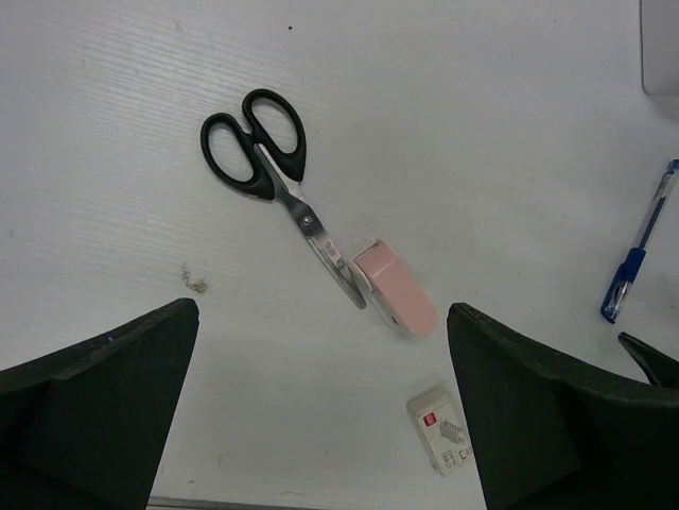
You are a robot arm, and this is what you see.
lateral delta fingertips to the blue pen
No need to be exact. Answer in a sentence.
=> Measured left/right from the fingertips, the blue pen sits 243 millimeters right.
From the tips of the fingers, how far forward along the approach axis is the blue pen? No need to be exact. Answer in a sentence.
=> The approach depth from the fingertips to the blue pen is about 125 millimeters.
